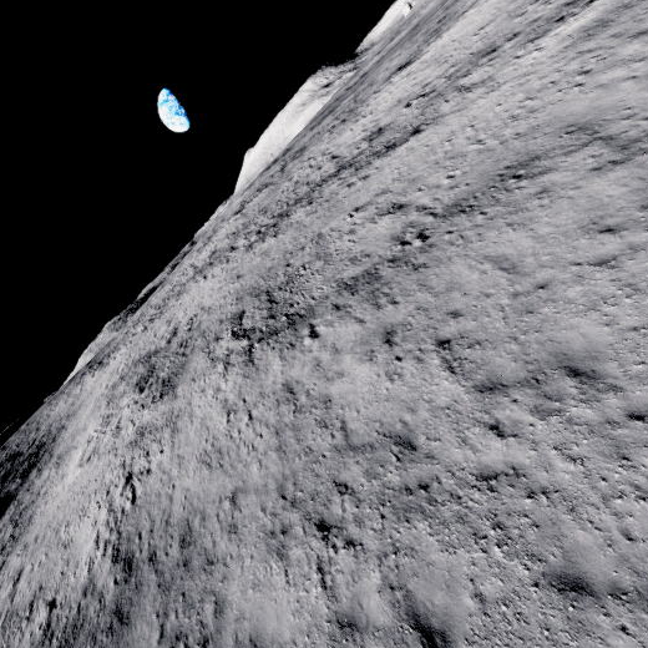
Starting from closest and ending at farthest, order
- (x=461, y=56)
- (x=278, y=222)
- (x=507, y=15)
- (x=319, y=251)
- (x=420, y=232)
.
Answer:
1. (x=420, y=232)
2. (x=319, y=251)
3. (x=507, y=15)
4. (x=461, y=56)
5. (x=278, y=222)

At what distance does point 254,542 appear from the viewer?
423 inches

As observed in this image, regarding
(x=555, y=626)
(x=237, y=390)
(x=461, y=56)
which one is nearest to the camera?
(x=555, y=626)

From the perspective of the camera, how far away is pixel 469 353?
10487mm

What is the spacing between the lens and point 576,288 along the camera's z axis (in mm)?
9735

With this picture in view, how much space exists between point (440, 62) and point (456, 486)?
1250 inches

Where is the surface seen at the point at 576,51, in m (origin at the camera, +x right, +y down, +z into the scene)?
(10.02, -10.83, 16.97)

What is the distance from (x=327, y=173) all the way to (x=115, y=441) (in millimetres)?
25850

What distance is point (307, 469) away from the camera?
11.4 m

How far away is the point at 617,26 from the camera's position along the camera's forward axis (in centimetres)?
1600

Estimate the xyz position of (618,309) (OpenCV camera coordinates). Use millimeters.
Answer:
(6176, -277, 8719)

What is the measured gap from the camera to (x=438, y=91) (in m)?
26.2

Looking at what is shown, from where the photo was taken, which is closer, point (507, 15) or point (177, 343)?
point (507, 15)

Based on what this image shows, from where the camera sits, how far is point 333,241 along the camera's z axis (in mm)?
22007

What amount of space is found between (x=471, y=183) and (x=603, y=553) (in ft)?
43.8

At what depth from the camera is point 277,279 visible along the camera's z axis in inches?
954

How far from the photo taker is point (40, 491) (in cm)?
3346

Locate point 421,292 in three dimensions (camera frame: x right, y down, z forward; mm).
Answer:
(3222, -1028, 13535)

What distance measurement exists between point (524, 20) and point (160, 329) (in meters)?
39.0

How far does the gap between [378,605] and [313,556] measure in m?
2.10

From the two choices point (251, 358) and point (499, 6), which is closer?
point (251, 358)

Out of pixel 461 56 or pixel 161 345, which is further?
pixel 161 345

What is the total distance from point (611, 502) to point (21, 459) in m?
67.6
